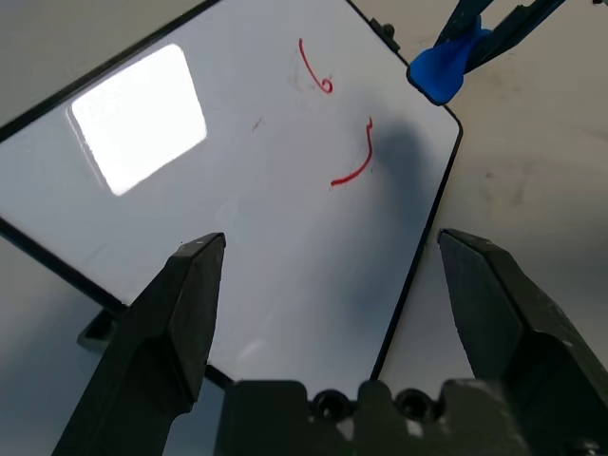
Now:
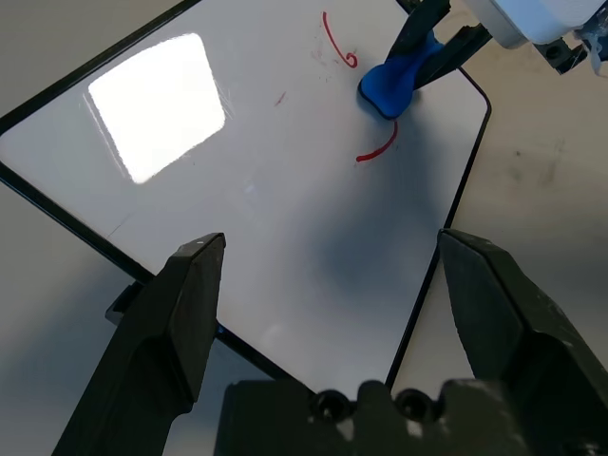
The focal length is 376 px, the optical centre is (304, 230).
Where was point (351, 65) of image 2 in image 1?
[327, 90]
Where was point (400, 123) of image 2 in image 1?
[375, 147]
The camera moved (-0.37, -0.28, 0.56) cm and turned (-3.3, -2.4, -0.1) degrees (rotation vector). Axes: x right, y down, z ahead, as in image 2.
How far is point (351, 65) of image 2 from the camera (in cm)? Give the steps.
Same point in image 1: (327, 90)
Lens distortion: small
Corrected for the turn = (327, 90) rotated by (3.3, 2.4, 0.1) degrees = (344, 64)
Shift in x = 344 - 351 = -7 px, too small to triangulate
Estimated depth ≈ 25.0 cm
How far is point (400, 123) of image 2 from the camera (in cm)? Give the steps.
Same point in image 1: (375, 147)
Lens distortion: small
Corrected for the turn = (375, 147) rotated by (3.3, 2.4, 0.1) degrees = (393, 123)
Shift in x = 393 - 400 = -7 px, too small to triangulate
Estimated depth ≈ 25.8 cm
